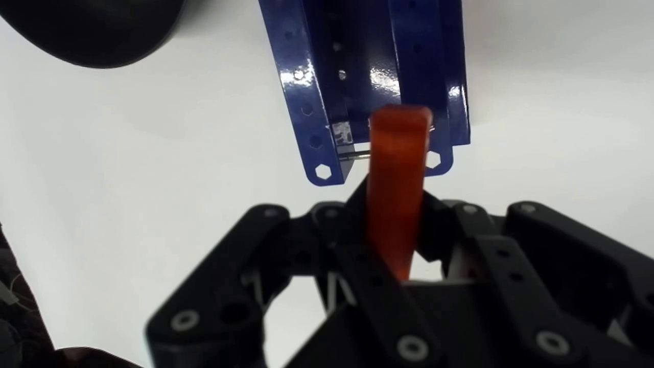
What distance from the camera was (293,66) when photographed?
0.233 m

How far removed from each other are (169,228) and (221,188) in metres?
0.099

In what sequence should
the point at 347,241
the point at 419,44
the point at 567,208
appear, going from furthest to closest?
the point at 567,208 > the point at 419,44 > the point at 347,241

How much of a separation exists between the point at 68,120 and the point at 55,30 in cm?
14.5

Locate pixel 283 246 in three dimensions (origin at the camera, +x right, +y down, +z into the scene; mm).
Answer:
(-16, 22, 124)

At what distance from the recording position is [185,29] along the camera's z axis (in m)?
0.319

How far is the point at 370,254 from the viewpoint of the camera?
100 mm

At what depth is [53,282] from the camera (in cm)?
54.1

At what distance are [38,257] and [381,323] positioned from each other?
62.0 cm

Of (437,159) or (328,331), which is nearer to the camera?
(328,331)

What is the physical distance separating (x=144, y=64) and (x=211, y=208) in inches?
6.03

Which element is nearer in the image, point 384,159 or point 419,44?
point 384,159

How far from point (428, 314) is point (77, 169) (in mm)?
465

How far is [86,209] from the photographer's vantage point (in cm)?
45.4

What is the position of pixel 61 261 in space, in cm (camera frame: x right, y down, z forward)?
(-37.2, 11.3, 51.5)

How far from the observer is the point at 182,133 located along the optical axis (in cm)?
36.6

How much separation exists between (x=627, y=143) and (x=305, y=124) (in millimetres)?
229

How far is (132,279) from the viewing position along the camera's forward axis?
0.488m

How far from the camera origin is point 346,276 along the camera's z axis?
0.303 feet

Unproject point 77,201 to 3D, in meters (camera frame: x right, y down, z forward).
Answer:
(-0.307, 0.026, 0.452)

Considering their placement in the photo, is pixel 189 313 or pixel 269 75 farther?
pixel 269 75

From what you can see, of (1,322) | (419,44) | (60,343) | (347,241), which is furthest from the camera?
(1,322)

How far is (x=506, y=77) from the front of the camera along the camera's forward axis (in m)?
0.269
